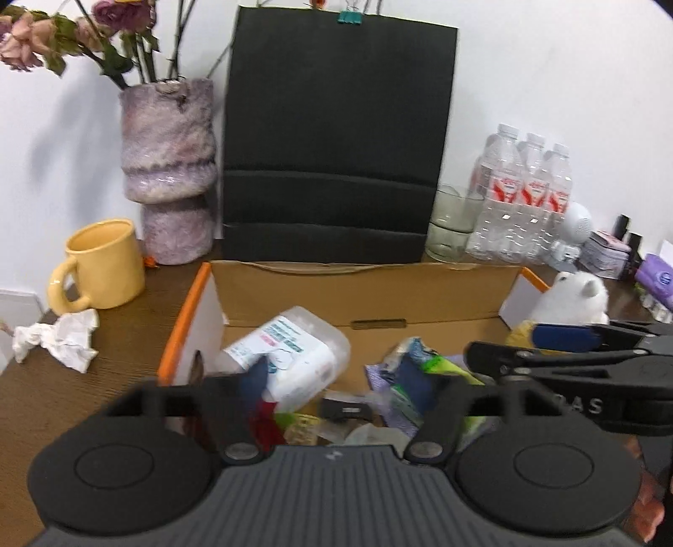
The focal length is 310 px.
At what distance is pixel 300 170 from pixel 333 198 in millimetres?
51

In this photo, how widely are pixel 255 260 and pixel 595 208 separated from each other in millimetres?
701

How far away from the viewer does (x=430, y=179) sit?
34.8 cm

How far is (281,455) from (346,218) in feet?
1.105

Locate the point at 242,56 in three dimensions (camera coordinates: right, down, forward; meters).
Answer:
(-0.101, -0.246, 0.267)

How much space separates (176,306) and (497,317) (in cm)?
37.7

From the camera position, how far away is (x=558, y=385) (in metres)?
0.116

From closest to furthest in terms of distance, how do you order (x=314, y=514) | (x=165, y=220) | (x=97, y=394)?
(x=314, y=514)
(x=97, y=394)
(x=165, y=220)

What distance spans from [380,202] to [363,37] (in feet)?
0.663

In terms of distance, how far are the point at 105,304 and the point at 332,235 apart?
0.290 metres

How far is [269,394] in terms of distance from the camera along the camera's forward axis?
0.611ft

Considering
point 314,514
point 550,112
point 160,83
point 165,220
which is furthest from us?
point 550,112

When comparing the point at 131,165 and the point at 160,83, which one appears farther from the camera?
the point at 131,165

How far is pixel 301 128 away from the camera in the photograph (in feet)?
1.044

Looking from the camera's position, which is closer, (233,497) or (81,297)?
(233,497)

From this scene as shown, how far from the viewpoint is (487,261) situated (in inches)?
19.52

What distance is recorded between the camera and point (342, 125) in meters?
0.319

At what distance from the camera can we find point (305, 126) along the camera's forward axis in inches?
12.52

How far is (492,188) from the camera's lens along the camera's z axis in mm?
427

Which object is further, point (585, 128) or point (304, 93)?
point (585, 128)

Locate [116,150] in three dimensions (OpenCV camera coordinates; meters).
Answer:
(-0.365, -0.219, 0.399)

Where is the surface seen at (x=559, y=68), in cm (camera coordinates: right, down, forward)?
(40.4, -38.3, 35.5)

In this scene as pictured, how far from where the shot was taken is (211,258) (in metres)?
0.417
